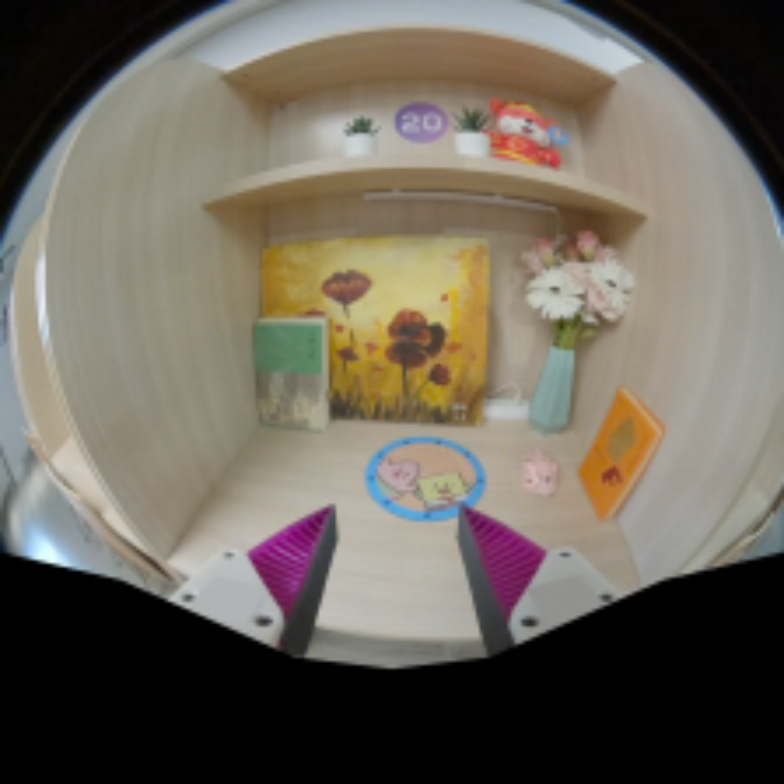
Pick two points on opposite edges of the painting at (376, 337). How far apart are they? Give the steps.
Real size ≈ 38.4 cm
Endpoints: (376, 239), (376, 418)
Apparent size = 418 − 239 = 179 px
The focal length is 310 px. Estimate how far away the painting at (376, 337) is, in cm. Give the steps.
Distance = focal length × real size / apparent size = 310 × 38.4 / 179 = 66.5 cm
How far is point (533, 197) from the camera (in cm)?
45.0
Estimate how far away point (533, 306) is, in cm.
48.1
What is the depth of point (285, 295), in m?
0.637
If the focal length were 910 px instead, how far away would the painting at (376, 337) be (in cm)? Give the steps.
Distance = focal length × real size / apparent size = 910 × 38.4 / 179 = 195.2 cm
